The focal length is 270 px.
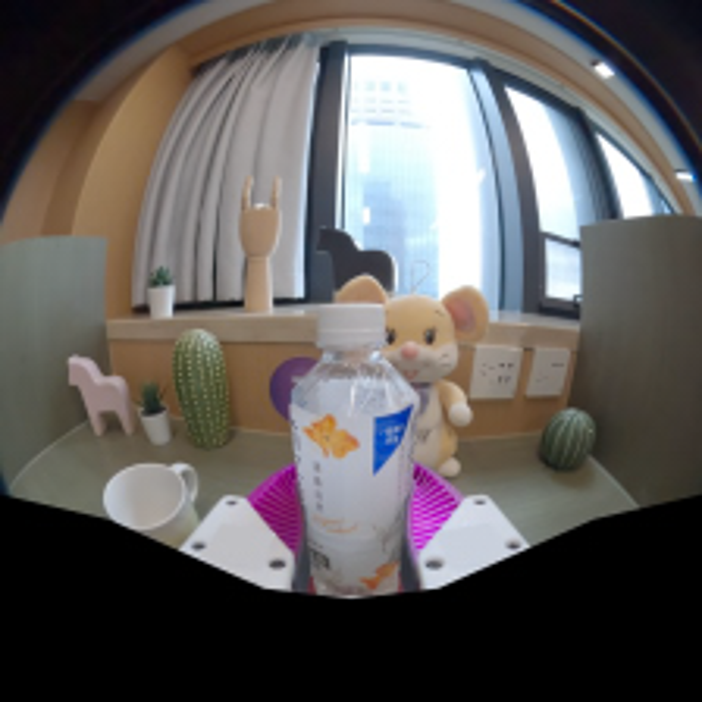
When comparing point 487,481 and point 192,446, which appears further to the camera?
point 192,446

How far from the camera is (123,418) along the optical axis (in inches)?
14.03

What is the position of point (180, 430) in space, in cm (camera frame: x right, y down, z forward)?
(-31.8, 15.0, 41.9)

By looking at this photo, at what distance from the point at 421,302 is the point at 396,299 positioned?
0.103ft

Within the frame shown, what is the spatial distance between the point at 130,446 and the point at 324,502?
1.495 ft

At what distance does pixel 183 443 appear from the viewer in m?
0.380

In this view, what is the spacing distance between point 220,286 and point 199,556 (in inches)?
28.88

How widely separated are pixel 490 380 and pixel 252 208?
0.536 metres

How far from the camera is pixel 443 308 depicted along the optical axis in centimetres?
31.6

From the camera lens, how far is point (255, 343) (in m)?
0.415

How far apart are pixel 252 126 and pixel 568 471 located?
3.803 ft

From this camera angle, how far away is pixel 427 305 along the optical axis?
31.1cm

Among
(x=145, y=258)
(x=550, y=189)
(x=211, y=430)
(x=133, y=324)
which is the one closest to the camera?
(x=211, y=430)

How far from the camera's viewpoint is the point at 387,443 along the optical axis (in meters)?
0.090

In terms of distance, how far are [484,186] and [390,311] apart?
1047 millimetres

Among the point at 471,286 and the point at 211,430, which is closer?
the point at 471,286

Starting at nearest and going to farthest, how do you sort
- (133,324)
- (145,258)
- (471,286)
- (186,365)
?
(471,286) → (186,365) → (133,324) → (145,258)

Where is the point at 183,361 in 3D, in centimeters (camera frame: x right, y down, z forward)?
(-23.8, 1.7, 33.5)

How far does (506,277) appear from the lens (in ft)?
3.184

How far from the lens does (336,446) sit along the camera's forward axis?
0.288 feet

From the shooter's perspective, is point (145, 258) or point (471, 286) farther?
point (145, 258)

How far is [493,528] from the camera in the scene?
0.071 m

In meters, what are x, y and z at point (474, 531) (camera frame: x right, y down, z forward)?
(0.042, 0.062, 0.071)
